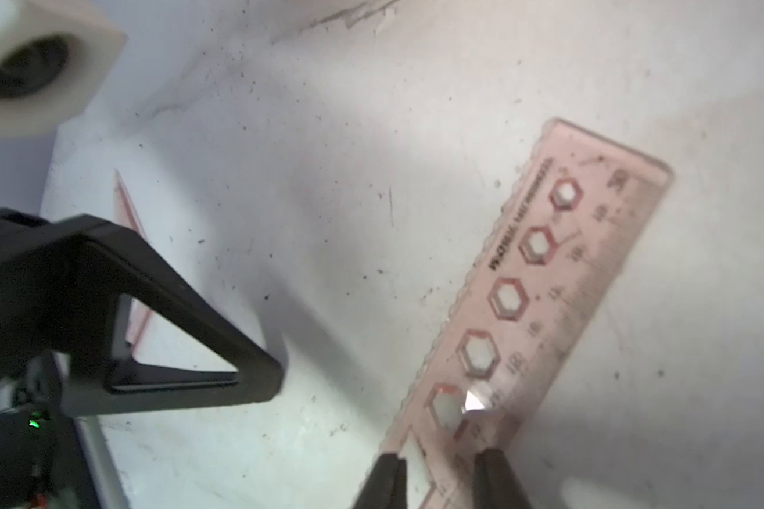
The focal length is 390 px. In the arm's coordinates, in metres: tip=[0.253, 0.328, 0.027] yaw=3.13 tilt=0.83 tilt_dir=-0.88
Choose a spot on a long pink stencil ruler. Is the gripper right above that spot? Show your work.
Long pink stencil ruler: at (543, 296)
Going straight down, the gripper lands at: (466, 456)
Gap right in the picture ≈ 0.024 m
Gap up in the picture ≈ 0.040 m
Picture right, in the arm's axes = (cos(yaw), sin(yaw)) = (cos(3.13), sin(3.13)) = (-1.000, 0.012)
Picture up, in the arm's axes = (-sin(yaw), cos(yaw)) = (-0.012, -1.000)
Move = gap right * picture right + gap up * picture up = 0.024 * (-1.000, 0.012) + 0.040 * (-0.012, -1.000) = (-0.024, -0.040) m
New position = tip + move = (0.253, 0.328) + (-0.024, -0.040) = (0.229, 0.288) m
Distance to move = sqrt((-0.024)^2 + (-0.040)^2) = 0.047 m
Lined up (within 0.02 m)? 0.047 >= 0.02, so no
